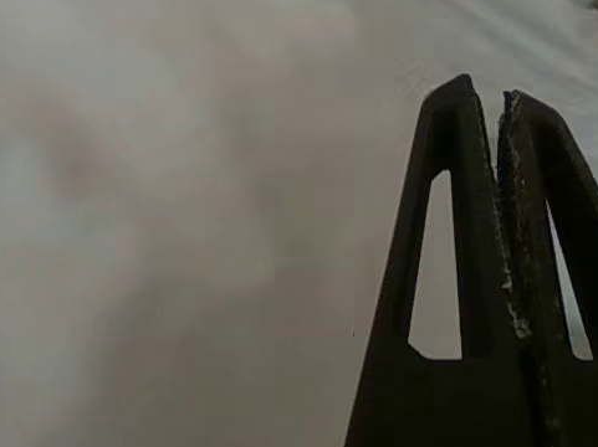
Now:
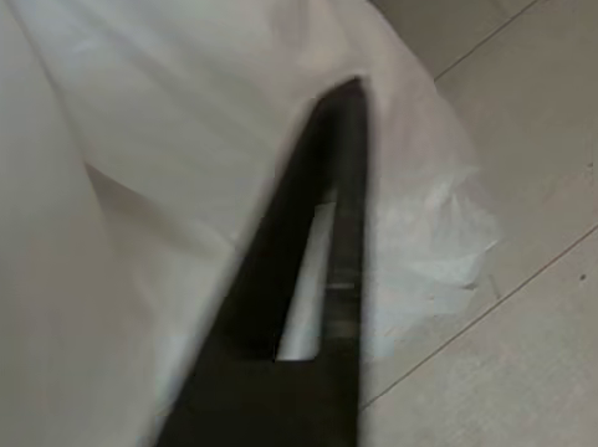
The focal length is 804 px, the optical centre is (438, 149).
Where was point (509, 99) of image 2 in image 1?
out of view
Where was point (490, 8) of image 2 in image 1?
out of view
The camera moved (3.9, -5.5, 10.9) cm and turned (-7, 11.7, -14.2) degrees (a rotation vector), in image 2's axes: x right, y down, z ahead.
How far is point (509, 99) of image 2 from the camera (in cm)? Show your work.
In image 1: out of view, so can't triangulate
Depth ~ 74.0 cm
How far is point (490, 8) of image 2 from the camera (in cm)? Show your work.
In image 1: out of view, so can't triangulate
Depth ~ 72.8 cm
